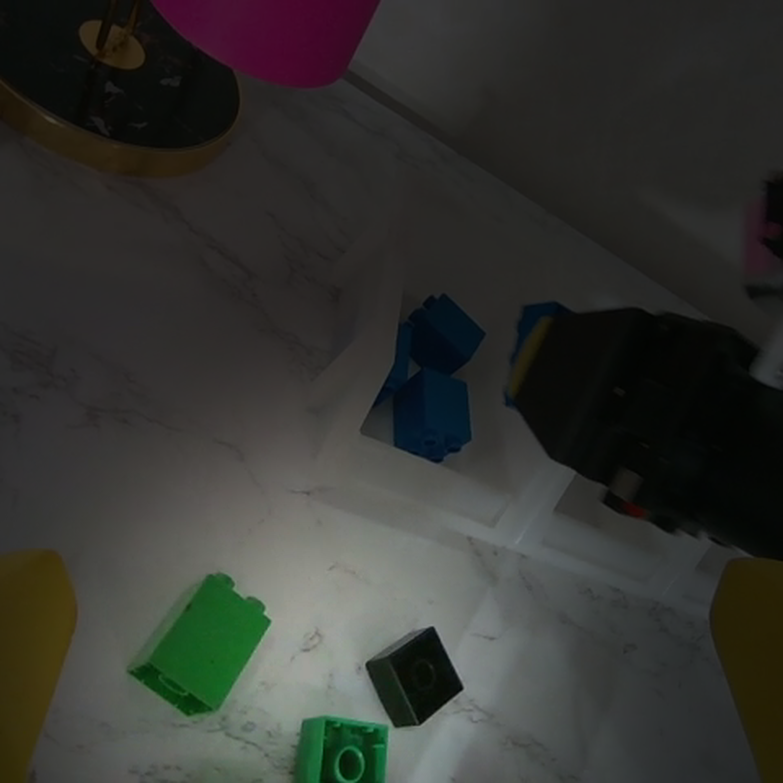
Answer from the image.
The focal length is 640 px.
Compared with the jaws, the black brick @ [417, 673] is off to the right.
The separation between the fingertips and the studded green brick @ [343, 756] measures 20 cm.
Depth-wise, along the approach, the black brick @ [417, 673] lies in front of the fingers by 12 cm.
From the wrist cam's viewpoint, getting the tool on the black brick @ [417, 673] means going down.
